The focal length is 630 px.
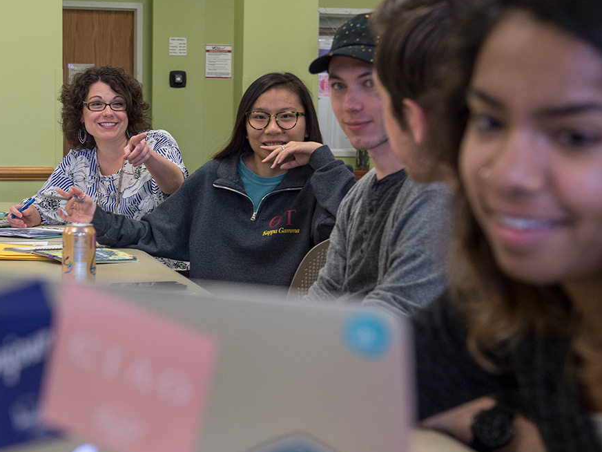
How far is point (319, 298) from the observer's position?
1344 mm

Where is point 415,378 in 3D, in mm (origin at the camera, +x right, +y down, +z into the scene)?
(125, 167, 687)

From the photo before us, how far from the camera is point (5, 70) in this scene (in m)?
3.46

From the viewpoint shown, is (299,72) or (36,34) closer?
(36,34)

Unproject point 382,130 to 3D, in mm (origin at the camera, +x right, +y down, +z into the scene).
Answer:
(179, -209, 1373)

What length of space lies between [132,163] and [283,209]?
58 cm

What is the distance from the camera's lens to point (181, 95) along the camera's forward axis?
5481mm

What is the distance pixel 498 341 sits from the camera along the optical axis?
629 mm

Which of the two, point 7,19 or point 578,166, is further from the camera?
point 7,19

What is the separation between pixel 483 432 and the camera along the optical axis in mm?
723

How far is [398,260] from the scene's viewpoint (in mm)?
1069

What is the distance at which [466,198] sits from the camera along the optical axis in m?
0.63

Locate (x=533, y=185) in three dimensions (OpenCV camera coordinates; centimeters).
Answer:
(17, -3, 46)

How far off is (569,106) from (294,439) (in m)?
0.30

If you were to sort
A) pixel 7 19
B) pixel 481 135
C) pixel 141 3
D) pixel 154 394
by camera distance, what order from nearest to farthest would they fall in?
pixel 154 394, pixel 481 135, pixel 7 19, pixel 141 3

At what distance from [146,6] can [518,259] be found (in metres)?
5.65

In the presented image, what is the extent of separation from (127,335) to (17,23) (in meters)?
3.58

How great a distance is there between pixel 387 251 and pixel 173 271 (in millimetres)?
722

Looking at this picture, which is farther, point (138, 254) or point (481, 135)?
point (138, 254)

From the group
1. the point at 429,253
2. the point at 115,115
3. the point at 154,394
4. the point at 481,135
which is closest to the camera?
the point at 154,394

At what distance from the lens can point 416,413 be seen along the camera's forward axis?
706 millimetres

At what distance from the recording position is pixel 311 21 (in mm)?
4463

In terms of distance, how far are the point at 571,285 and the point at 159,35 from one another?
5356mm
